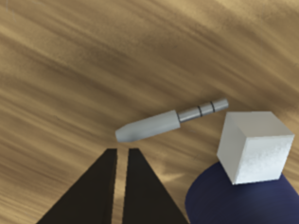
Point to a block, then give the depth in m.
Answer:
(253, 145), 0.149 m

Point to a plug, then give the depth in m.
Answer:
(167, 121), 0.159 m

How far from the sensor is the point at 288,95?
0.175 m

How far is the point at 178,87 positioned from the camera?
161mm

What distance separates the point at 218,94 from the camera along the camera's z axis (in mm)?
167

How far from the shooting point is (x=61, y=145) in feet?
0.553

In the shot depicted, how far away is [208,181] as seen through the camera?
182mm

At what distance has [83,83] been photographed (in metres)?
0.153

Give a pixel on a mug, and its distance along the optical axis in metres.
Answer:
(256, 223), 0.139 metres
